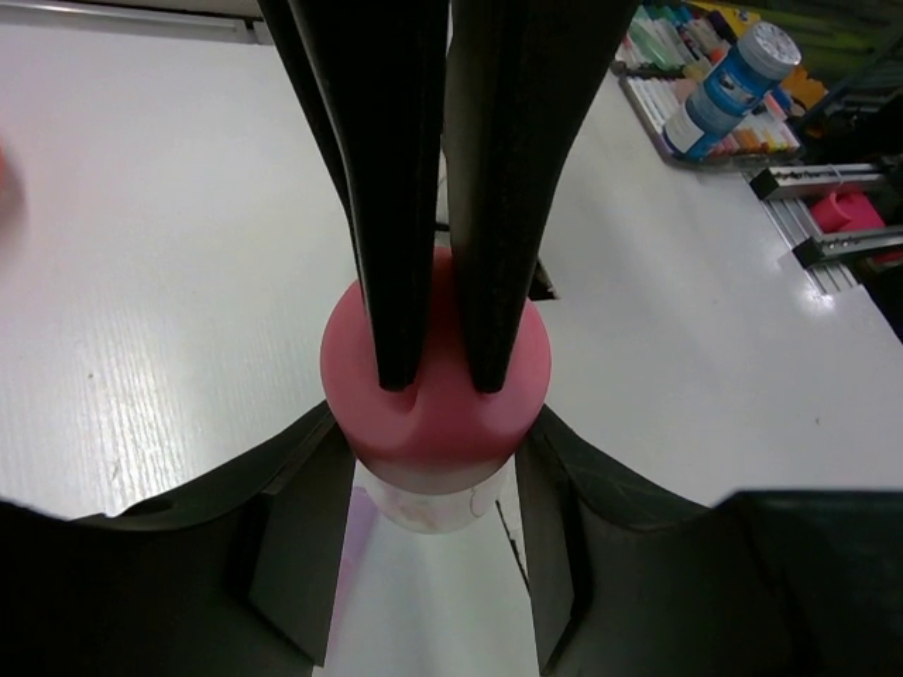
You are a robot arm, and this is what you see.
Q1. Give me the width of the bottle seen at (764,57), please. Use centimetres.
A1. About 6.2 cm across.

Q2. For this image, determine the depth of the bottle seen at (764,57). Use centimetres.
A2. It's about 56.3 cm away.

